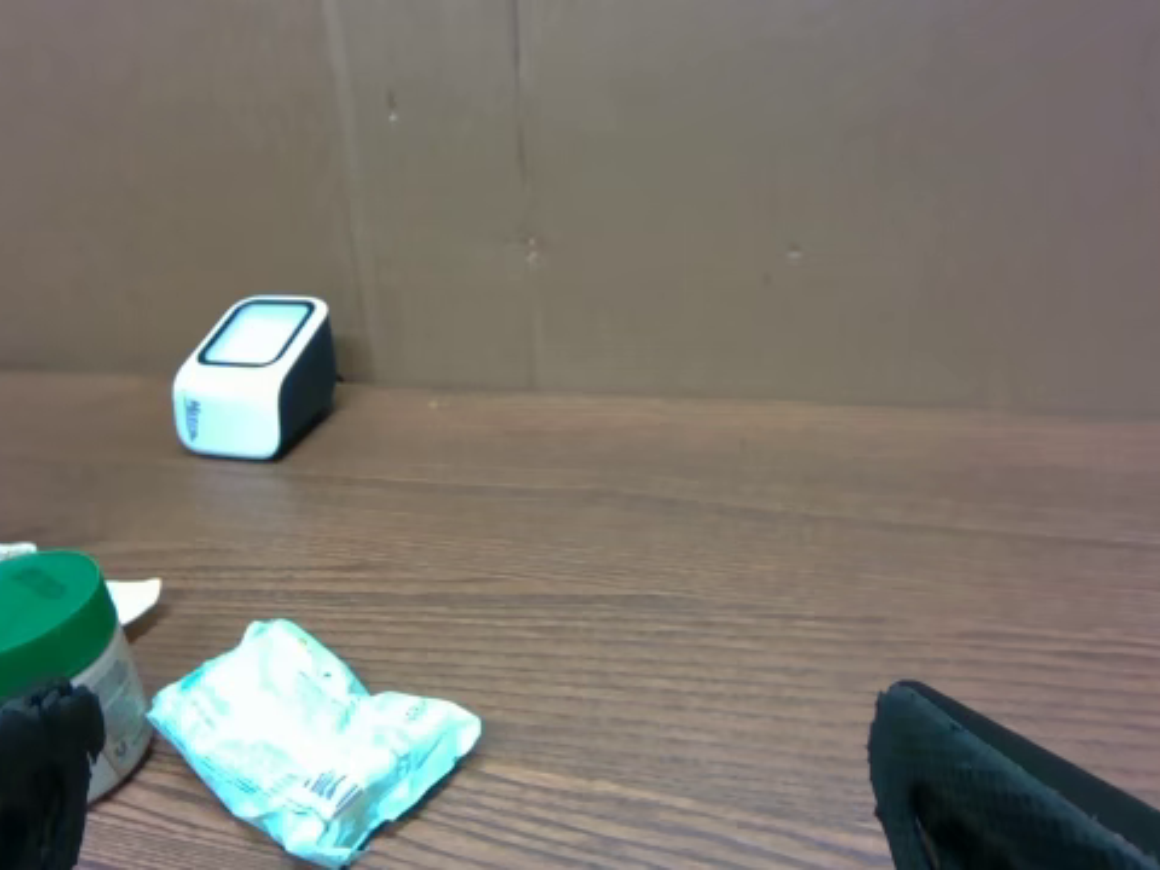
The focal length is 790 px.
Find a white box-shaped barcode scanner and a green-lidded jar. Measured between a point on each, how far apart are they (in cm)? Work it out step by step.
White box-shaped barcode scanner: pixel (254, 378), depth ≈ 55.6 cm
Green-lidded jar: pixel (18, 629), depth ≈ 27.8 cm
Gap across the image ≈ 10.9 cm
Depth gap = 55.6 - 27.8 = 27.8 cm
Distance = √(gap across the image² + depth gap²) = √(10.9² + 27.8²) = 29.9 cm
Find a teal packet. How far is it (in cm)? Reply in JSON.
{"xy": [315, 752], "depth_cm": 29.6}
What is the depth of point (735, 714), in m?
0.329
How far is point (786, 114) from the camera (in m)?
0.521
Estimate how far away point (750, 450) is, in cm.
53.8
